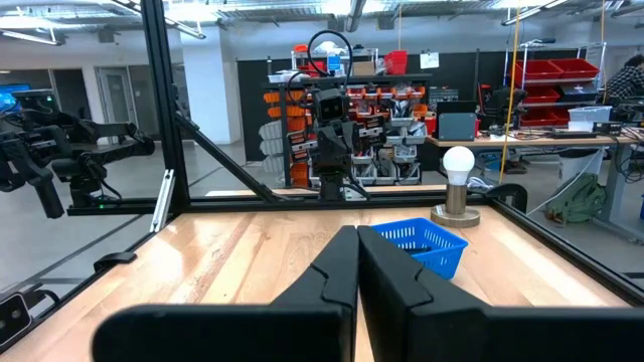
If you measured straight from point x=499, y=229 to point x=109, y=80 with a ruler, what would you get? I need it in cm. Round it. about 530cm
If you measured straight from point x=362, y=345 to point x=202, y=255 with a ruler, what would you get? I need it in cm. Round it. about 33cm
If you measured straight from point x=584, y=68 to point x=289, y=31 with a ruler, what would you get? I need it in cm. Round it. about 350cm
For point x=202, y=255 and point x=109, y=80, which is farther from the camera? point x=109, y=80
Compute the depth of point x=362, y=345 in camera coordinates. I need it in cm. Round it. about 34cm
